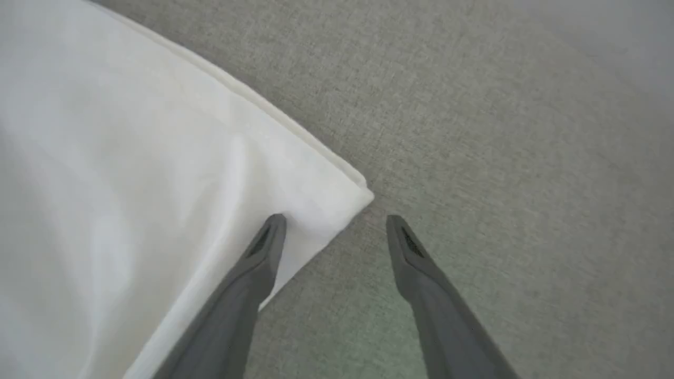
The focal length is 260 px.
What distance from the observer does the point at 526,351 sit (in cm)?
12.9

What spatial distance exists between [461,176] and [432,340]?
0.091 metres

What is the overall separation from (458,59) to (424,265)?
0.116 metres

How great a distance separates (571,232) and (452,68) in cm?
11.1

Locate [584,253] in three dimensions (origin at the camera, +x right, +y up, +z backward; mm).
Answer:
(137, -36, -137)

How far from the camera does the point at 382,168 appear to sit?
0.129 metres

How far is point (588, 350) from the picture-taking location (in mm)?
133

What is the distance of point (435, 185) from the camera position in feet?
0.428

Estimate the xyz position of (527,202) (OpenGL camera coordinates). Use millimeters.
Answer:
(103, -8, -136)

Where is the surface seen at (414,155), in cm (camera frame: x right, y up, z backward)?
(4.0, 1.7, -13.1)

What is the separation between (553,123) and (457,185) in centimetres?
6.9

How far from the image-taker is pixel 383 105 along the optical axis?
13.3cm

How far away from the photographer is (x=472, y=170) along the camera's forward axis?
135 mm

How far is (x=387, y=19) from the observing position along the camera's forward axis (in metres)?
0.137

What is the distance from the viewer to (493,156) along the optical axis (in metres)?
0.136

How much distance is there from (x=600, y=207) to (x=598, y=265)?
0.105 feet

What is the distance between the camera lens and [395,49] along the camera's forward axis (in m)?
0.136

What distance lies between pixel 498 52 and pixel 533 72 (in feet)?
0.076
